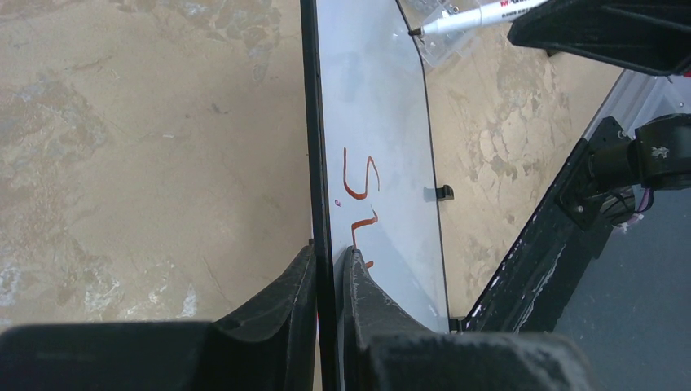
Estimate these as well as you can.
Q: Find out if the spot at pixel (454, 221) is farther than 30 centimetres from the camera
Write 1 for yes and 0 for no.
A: 1
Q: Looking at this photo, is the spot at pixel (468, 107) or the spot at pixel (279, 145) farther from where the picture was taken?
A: The spot at pixel (468, 107).
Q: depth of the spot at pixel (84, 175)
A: 30.4 centimetres.
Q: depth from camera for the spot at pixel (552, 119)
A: 52.6 centimetres.
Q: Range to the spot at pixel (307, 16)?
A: 14.5 centimetres.
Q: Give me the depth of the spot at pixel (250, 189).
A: 35.2 centimetres.
